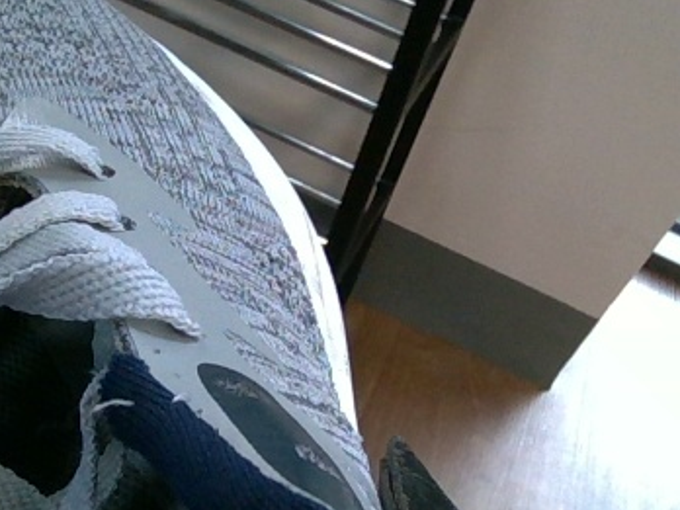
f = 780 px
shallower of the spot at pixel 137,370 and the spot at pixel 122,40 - The spot at pixel 137,370.
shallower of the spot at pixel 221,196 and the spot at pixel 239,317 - The spot at pixel 239,317.
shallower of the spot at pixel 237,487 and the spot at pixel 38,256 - The spot at pixel 237,487.
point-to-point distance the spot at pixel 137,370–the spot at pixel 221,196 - 59 mm.
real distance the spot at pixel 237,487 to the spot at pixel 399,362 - 776 mm.
